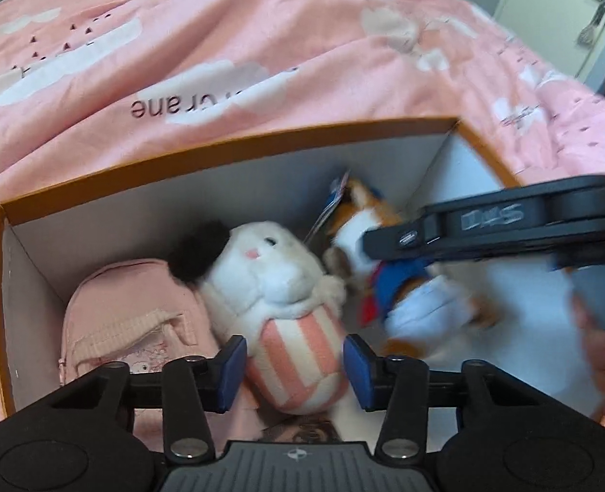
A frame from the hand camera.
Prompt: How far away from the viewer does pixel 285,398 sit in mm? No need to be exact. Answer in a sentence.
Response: Seen from the camera, pixel 285,398 lies at a depth of 157 mm.

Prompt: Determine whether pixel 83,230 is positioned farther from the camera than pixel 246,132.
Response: No.

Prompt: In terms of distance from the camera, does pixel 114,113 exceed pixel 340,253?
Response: Yes.

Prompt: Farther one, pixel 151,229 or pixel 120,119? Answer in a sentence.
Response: Of pixel 151,229 and pixel 120,119, the one sitting further away is pixel 120,119.

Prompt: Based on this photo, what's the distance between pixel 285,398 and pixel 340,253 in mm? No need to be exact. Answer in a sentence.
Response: The distance from pixel 285,398 to pixel 340,253 is 84 mm.

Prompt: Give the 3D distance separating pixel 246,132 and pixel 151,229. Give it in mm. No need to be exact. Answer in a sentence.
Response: The real-world distance between pixel 246,132 and pixel 151,229 is approximately 152 mm.

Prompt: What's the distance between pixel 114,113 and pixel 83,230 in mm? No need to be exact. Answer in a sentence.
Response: The Euclidean distance from pixel 114,113 to pixel 83,230 measures 164 mm.

